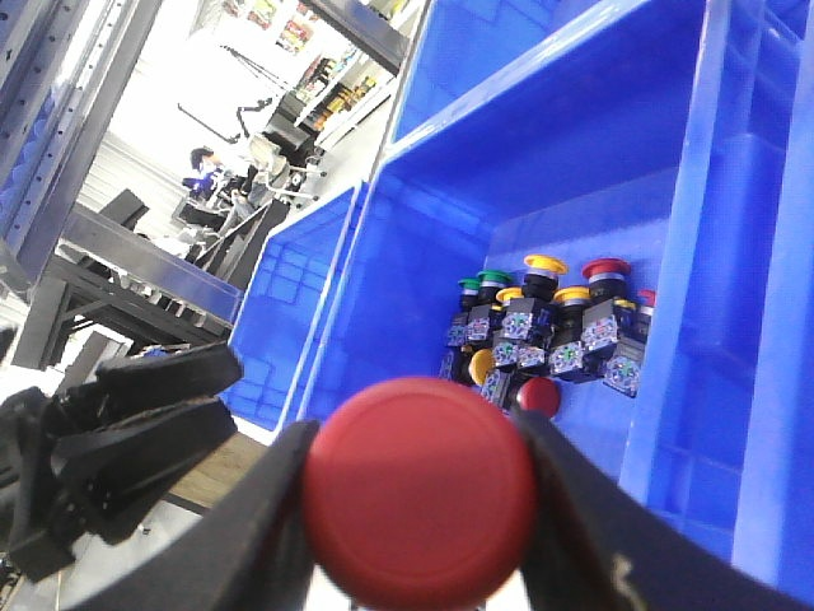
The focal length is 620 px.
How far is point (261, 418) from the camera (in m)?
1.033
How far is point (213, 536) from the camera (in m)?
0.076
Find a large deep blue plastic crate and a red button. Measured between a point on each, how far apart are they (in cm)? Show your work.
Large deep blue plastic crate: at (628, 139), depth ≈ 49.7 cm
Red button: at (420, 489), depth ≈ 9.7 cm
Difference in the image plane ≈ 23.1 cm
Depth difference = 49.7 - 9.7 = 40.0 cm
Straight-line distance = √(difference in the image plane² + depth difference²) = √(23.1² + 40.0²) = 46.2 cm
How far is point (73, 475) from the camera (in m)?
0.270
